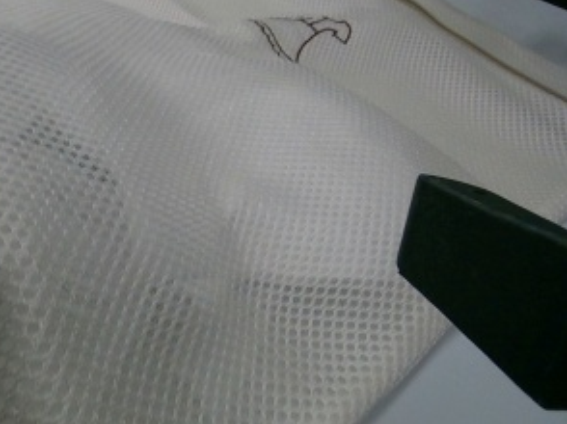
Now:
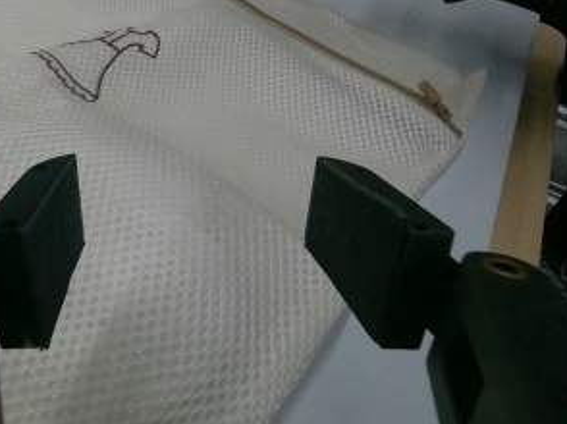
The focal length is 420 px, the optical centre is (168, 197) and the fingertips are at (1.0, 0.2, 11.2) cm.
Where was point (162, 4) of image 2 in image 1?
[353, 3]
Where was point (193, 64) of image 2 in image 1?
[379, 54]
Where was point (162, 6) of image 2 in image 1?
[353, 4]
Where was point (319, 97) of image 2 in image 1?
[493, 102]
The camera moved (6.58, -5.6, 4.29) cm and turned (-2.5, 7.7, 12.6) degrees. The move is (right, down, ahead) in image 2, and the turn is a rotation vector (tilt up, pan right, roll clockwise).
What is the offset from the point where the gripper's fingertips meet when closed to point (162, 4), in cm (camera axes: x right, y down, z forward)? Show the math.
Match in image 1: (353, 3)
Lens distortion: small
Without the rotation = (353, 3) rotated by (2.5, -7.7, -12.6) degrees = (246, -40)
Shift in x = 246 - 162 = 84 px
Pixels from centre = 246 - 168 = 78 px
Depth = (focal length × move right - pixels from centre × move ahead) / shift = (420 × 6.58 - 78 × 4.29) / 84 = (2763.6 - 334.62) / 84 = 2428.98 / 84 = 28.9 cm
Right of the camera = (x - centre x) × depth / focal length = (162 - 168) × 28.9 / 420 = -0.4 cm
Down from the camera = (y - centre y) × depth / focal length = (4 - 197) × 28.9 / 420 = -13.3 cm
From the fingertips = (right, down, depth) - fingertips = (-0.4, -13.3, 28.9) - (1.0, 0.2, 11.2) = (-1.4, -13.5, 17.7) cm
Between the fingers? no
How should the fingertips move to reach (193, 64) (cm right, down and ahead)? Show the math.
Match in image 1: (379, 54)
Lens distortion: small
Without the rotation = (379, 54) rotated by (2.5, -7.7, -12.6) degrees = (280, 6)
Shift in x = 280 - 193 = 87 px
Pixels from centre = 280 - 168 = 112 px
Depth = (focal length × move right - pixels from centre × move ahead) / shift = (420 × 6.58 - 112 × 4.29) / 87 = (2763.6 - 480.48) / 87 = 2283.12 / 87 = 26.2 cm
Right of the camera = (x - centre x) × depth / focal length = (193 - 168) × 26.2 / 420 = 1.6 cm
Down from the camera = (y - centre y) × depth / focal length = (64 - 197) × 26.2 / 420 = -8.3 cm
From the fingertips = (right, down, depth) - fingertips = (1.6, -8.3, 26.2) - (1.0, 0.2, 11.2) = (0.6, -8.5, 15.0) cm
Between the fingers? no
